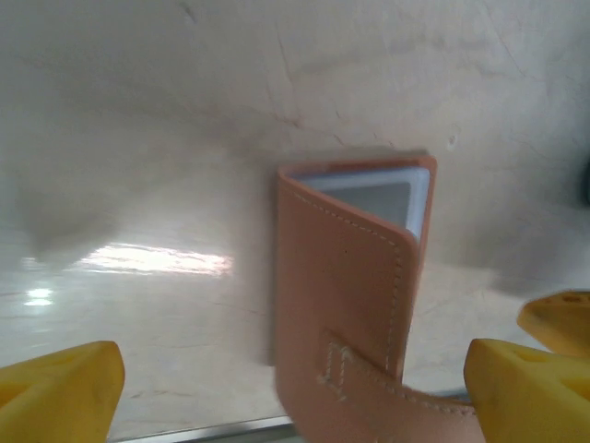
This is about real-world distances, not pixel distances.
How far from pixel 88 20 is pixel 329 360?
0.13 m

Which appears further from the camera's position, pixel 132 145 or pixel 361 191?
pixel 361 191

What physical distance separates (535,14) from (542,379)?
0.617 ft

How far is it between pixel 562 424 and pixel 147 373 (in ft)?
0.48

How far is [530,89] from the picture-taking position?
0.20 metres

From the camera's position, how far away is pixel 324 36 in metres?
0.14

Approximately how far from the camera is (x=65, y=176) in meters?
0.12

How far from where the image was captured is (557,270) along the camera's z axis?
271mm

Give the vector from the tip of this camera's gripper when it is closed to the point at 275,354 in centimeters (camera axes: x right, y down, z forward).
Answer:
(-0.8, 3.1, 8.8)

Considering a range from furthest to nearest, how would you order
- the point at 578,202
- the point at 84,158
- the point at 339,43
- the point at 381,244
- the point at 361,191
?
the point at 578,202 → the point at 361,191 → the point at 339,43 → the point at 84,158 → the point at 381,244

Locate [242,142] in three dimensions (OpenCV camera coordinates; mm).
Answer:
(-18, -31, 138)

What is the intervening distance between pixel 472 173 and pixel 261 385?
0.522 feet

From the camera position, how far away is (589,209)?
0.26 meters

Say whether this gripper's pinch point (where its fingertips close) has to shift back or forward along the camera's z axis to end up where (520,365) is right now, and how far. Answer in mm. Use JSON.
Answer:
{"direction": "back", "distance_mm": 20}

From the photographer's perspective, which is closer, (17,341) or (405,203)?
(17,341)

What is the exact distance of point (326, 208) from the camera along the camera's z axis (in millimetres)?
111

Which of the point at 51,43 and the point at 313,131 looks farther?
the point at 313,131

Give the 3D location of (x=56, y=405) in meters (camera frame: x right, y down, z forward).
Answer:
(-0.045, 0.035, 0.069)

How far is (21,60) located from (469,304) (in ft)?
0.85

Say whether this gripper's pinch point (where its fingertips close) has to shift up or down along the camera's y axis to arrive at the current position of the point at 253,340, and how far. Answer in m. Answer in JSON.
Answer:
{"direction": "down", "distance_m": 0.021}

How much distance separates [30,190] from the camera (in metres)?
0.11

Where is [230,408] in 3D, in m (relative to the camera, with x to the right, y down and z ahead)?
(-0.030, 0.093, 0.181)

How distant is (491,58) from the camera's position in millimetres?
176

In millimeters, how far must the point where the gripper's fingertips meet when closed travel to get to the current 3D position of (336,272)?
31

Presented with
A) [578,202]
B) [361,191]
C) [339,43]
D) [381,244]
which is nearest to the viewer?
[381,244]

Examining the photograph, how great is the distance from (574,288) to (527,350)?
27.8 centimetres

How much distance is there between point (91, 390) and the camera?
0.264ft
